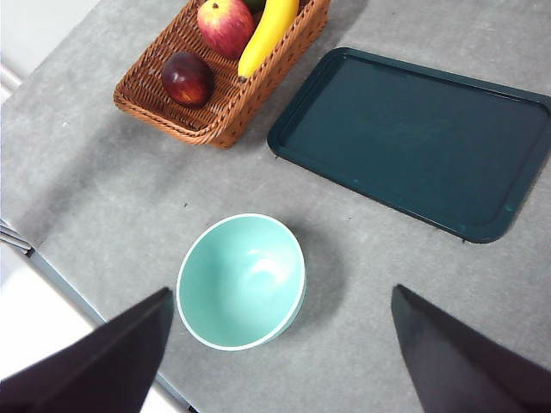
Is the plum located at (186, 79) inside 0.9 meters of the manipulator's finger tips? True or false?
True.
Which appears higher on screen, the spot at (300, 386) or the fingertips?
The fingertips.
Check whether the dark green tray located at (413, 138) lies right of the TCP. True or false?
True.
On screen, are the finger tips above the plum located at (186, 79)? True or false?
False.
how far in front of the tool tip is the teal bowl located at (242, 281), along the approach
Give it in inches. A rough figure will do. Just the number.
9
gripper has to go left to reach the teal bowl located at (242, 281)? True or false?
True.
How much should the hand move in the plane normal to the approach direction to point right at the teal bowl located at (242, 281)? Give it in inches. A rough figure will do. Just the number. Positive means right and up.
[-2, -5]
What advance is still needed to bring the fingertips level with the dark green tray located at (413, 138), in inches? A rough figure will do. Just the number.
11
